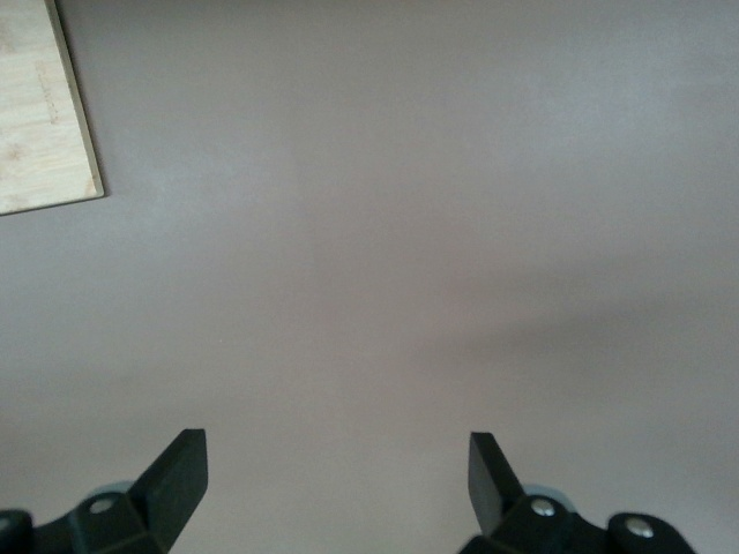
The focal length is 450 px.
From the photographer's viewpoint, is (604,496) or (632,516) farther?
(604,496)

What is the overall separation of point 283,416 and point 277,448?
1.85 inches

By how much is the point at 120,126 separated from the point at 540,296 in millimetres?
556

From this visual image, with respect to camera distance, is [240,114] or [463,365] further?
[463,365]

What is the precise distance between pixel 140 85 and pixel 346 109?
0.24 meters

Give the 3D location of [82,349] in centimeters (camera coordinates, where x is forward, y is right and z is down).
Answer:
(57.0, -37.3, 9.1)

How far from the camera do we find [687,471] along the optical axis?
1.996ft

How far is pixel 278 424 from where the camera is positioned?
1.935 ft

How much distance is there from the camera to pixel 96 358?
572 millimetres

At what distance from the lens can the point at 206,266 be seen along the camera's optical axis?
0.56 meters

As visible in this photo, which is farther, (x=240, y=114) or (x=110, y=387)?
(x=110, y=387)

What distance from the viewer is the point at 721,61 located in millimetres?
528

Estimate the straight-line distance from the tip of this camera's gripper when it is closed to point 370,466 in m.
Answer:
0.48

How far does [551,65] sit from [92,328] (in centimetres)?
65.3

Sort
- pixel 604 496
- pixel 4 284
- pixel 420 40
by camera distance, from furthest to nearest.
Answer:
1. pixel 604 496
2. pixel 4 284
3. pixel 420 40

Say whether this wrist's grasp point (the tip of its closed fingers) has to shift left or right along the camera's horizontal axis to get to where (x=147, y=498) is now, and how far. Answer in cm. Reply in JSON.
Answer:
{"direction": "left", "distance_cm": 4.6}

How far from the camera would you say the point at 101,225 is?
21.55 inches

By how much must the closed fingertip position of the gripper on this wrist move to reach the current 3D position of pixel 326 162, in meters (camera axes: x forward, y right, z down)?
(0.376, -0.045, -0.201)

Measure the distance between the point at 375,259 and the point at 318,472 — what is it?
0.984 feet

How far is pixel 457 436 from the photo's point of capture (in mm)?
596

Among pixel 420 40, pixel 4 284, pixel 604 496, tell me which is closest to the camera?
pixel 420 40

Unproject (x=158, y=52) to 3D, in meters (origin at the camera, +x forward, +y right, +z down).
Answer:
(0.517, -0.250, -0.265)

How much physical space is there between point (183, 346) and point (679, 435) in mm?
672

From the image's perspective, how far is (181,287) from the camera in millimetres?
561

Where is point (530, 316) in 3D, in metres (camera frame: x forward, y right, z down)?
(0.572, 0.203, 0.049)

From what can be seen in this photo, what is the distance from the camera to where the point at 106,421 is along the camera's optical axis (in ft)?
1.92

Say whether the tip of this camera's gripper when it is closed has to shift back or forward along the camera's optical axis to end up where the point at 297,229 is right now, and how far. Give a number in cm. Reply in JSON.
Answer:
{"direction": "forward", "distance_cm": 38.8}
